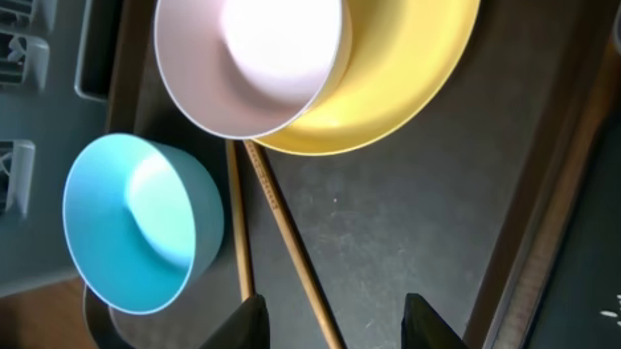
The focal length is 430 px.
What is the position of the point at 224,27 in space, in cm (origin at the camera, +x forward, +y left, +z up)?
(28.0, 5.5, 9.5)

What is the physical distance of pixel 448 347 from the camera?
0.223 feet

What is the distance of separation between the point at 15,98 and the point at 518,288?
33.0 centimetres

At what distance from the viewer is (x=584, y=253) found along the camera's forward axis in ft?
0.699

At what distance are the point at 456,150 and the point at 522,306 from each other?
92 mm

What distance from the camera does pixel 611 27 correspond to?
198 millimetres

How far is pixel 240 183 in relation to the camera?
300mm

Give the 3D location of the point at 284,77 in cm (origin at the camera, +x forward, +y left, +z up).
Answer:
(27.2, 1.6, 6.1)

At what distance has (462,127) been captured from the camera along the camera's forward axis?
0.233m

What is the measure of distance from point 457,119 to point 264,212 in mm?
139

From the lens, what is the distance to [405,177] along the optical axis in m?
0.249

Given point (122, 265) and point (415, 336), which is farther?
point (122, 265)

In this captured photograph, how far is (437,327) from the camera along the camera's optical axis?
2.95 inches

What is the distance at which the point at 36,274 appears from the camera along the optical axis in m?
0.342

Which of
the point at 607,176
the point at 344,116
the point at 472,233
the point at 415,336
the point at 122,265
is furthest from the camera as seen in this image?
the point at 122,265

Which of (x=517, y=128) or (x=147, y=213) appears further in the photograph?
(x=147, y=213)

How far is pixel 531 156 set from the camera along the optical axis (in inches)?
8.61

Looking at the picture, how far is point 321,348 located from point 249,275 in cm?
6.9

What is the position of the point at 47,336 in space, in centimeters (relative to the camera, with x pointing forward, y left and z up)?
(41.4, 24.8, -15.3)

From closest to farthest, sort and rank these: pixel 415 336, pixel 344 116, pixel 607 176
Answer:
pixel 415 336, pixel 607 176, pixel 344 116

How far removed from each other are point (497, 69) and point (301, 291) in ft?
0.596

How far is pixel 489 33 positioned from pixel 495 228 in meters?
0.104

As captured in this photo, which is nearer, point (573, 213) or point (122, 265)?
point (573, 213)
